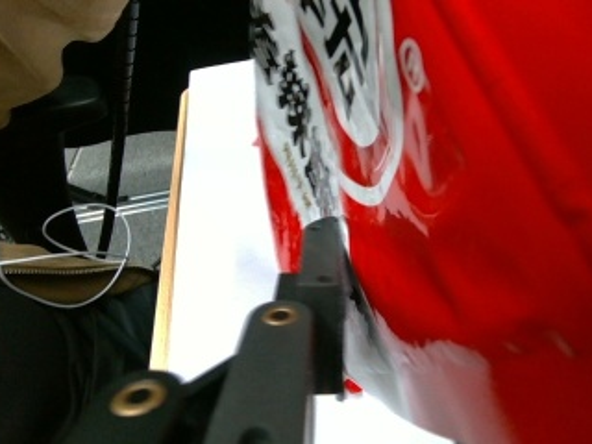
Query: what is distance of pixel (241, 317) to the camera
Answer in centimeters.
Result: 21.7 cm
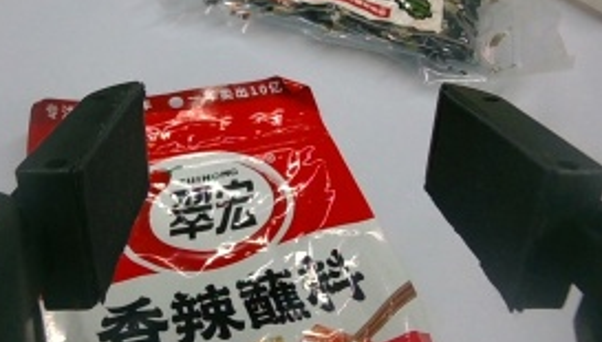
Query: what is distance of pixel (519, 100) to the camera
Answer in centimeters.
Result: 31.7 cm
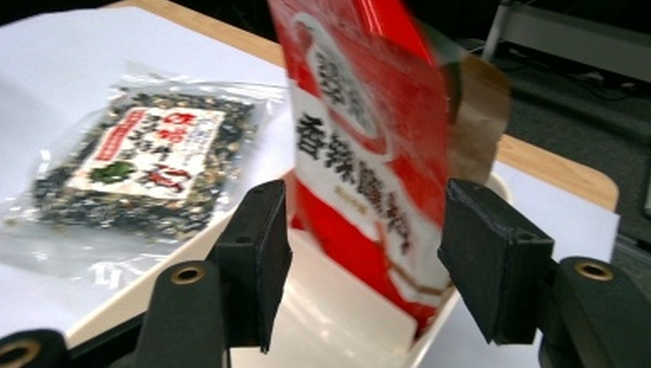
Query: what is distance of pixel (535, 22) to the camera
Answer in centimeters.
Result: 137.9 cm
